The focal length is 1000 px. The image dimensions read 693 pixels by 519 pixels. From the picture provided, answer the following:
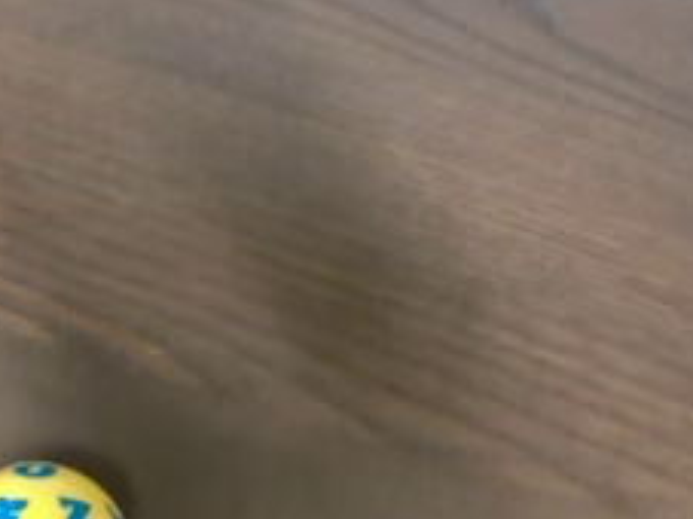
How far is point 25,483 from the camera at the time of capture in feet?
0.982

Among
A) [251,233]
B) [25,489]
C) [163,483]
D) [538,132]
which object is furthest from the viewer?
[538,132]

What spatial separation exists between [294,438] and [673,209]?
0.209 metres

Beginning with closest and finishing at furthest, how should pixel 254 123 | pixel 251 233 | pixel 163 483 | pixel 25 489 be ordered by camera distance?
pixel 25 489 → pixel 163 483 → pixel 251 233 → pixel 254 123

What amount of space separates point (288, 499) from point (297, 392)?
1.75 inches

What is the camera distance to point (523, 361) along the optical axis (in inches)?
16.76

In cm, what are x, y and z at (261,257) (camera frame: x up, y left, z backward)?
(0.0, 3.7, -42.4)

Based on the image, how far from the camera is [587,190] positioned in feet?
1.560

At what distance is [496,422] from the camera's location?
410 mm

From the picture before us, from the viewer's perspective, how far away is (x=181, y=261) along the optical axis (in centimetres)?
41.6

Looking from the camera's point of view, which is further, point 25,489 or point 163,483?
point 163,483

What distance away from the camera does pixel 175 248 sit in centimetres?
41.8

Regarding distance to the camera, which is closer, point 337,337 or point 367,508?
point 367,508

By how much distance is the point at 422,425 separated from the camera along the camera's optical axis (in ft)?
1.320

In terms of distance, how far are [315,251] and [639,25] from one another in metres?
0.214

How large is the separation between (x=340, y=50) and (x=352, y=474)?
0.208 meters

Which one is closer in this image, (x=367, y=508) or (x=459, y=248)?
(x=367, y=508)

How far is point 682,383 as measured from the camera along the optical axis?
437 mm

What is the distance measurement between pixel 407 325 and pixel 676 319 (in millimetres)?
118

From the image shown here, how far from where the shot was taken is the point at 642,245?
0.467 metres

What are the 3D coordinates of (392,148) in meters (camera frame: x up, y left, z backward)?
(0.049, -0.019, -0.466)

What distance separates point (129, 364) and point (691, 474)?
22.9 centimetres

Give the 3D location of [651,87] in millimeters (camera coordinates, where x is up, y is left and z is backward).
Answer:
(80, -142, -512)
